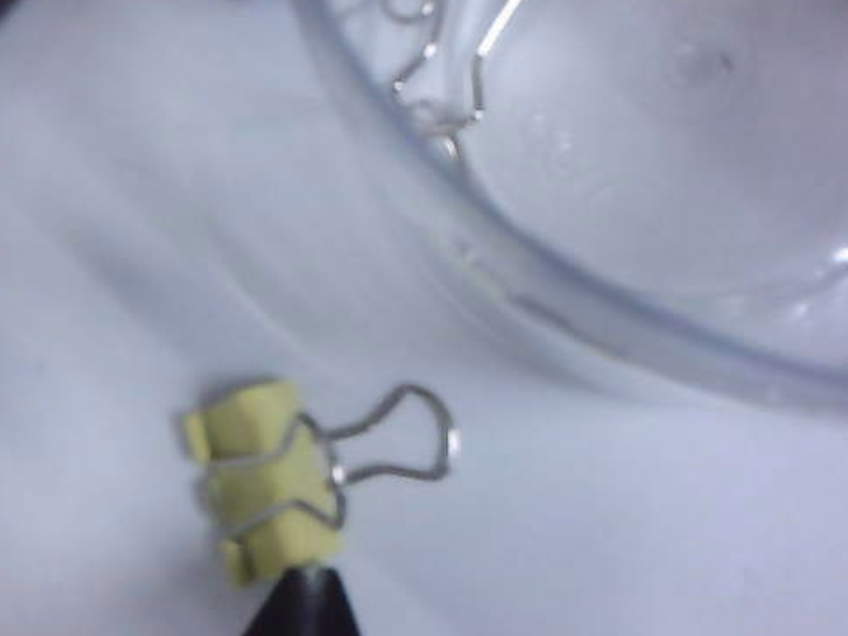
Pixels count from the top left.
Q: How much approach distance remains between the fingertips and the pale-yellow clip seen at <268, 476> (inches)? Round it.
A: 1 in along the approach axis.
